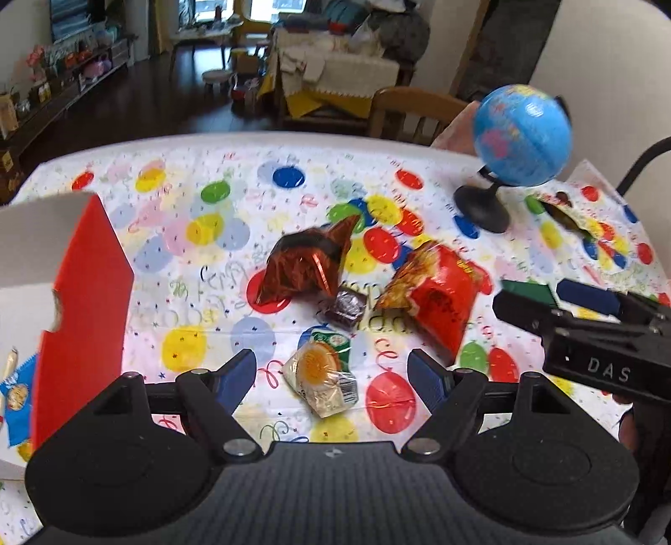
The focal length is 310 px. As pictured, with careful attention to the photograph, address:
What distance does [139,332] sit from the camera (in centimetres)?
23.4

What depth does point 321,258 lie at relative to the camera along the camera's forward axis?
23.6 cm

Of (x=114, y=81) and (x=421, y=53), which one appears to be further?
(x=114, y=81)

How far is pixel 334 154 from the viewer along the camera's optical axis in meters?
0.440

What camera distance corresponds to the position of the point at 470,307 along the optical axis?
0.855 feet

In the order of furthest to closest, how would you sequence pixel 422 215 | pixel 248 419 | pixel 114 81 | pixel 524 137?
pixel 114 81, pixel 422 215, pixel 524 137, pixel 248 419

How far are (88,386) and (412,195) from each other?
418 mm

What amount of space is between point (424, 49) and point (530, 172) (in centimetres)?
173.9

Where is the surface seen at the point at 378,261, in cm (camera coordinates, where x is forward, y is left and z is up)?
(32.6, -4.8, 1.9)

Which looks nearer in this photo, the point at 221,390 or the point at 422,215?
the point at 221,390

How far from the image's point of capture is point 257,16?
10.352 ft

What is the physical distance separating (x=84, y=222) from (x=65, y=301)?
2.39 inches

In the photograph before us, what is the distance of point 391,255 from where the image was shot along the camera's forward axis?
335mm

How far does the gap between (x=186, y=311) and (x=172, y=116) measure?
2314 millimetres

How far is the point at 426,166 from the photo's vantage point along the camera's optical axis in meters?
0.467

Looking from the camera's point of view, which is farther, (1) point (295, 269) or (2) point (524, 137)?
(2) point (524, 137)

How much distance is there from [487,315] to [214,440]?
312 mm

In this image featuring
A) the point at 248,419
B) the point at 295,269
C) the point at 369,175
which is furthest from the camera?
the point at 369,175

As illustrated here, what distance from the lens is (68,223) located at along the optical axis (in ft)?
0.636

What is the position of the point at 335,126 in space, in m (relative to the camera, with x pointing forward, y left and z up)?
(1.858, -0.021, 0.982)

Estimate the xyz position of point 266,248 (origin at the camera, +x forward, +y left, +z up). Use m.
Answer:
(0.313, 0.067, 0.031)

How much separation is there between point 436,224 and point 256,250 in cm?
22.3

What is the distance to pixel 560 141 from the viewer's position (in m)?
0.266
